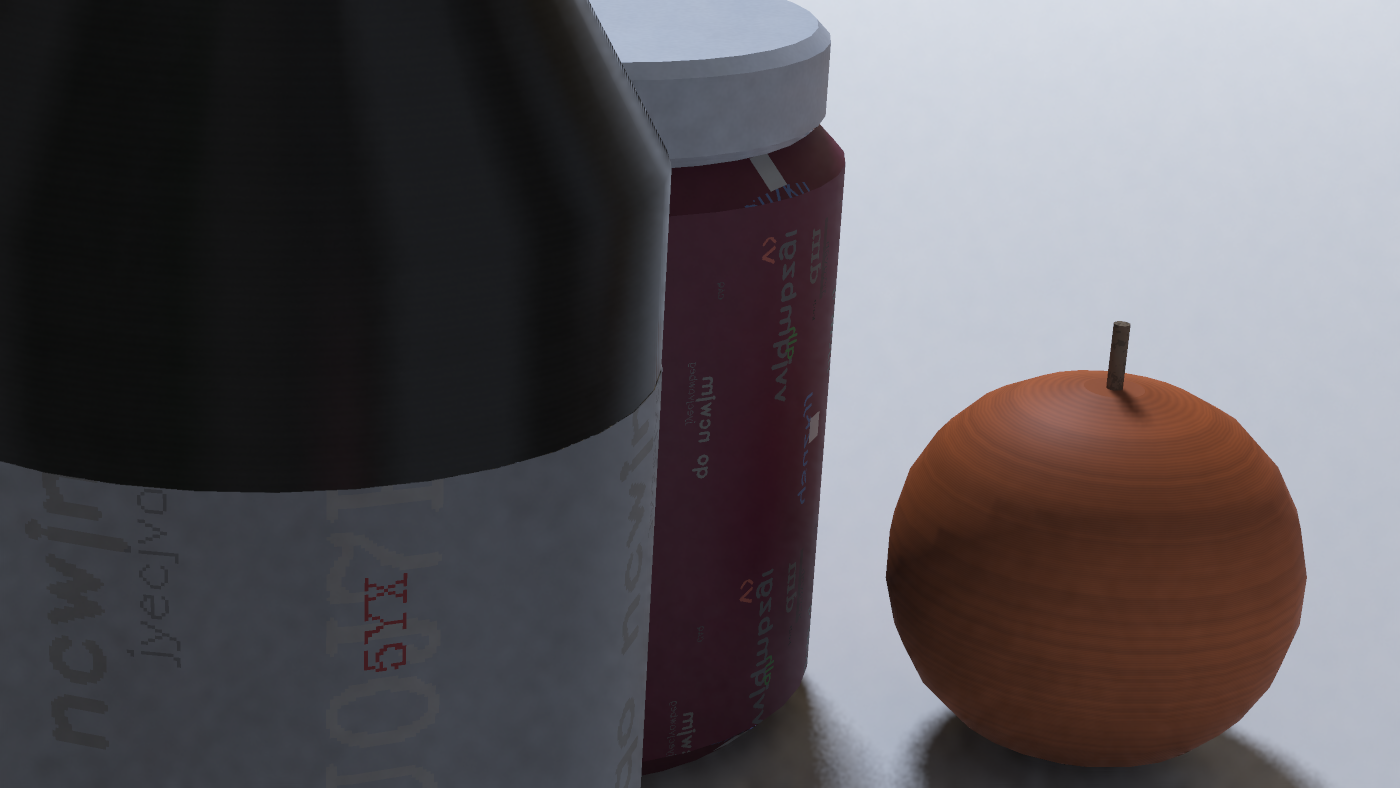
1. Any idea how far point [396, 736] is from point [301, 647]? Use mm.
Approximately 11 mm
2. Which is nearest the camera out of point [249, 264] and point [1311, 774]?
Point [249, 264]
3. How far does point [835, 334] lie from the point of view of this shot? Use mm.
Approximately 568 mm
4. Can you tell me which is farther away, point [977, 427] or point [501, 590]?
Point [977, 427]
5. Q: distance between point [977, 427] and point [835, 334]? Use mm.
Approximately 211 mm
6. Compute the depth of point [301, 647] in camera coordinates. Use mm.
Approximately 181 mm
7. Estimate the distance between the camera and point [396, 736]. Use mm.
Approximately 186 mm
